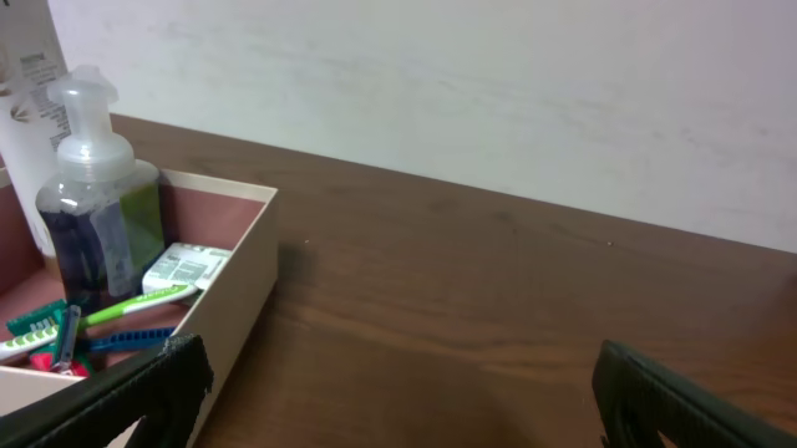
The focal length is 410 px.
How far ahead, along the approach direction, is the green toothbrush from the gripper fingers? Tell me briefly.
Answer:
About 0.121 m, forward only.
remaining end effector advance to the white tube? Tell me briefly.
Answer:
0.190 m from the fingertips.
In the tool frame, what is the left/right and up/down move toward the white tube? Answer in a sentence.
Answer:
You'd go 0.236 m to the left and 0.021 m up.
